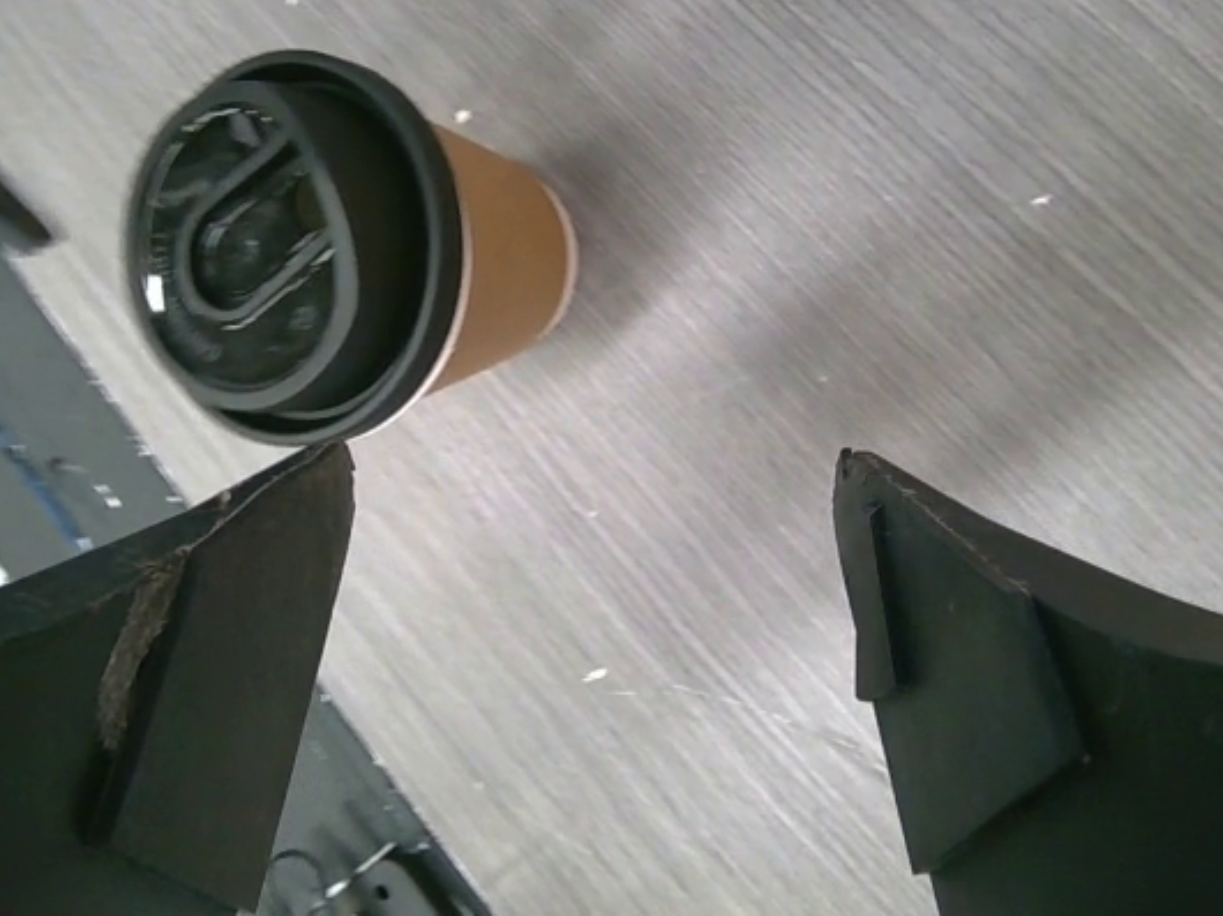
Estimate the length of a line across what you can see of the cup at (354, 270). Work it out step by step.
True span ≈ 8.2 cm
Edges: (243, 63), (422, 396)
Span in pixels = √((422 − 243)² + (396 − 63)²) = 378 px
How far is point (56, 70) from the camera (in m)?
0.356
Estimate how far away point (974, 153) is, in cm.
23.7
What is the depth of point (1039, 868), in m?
0.080
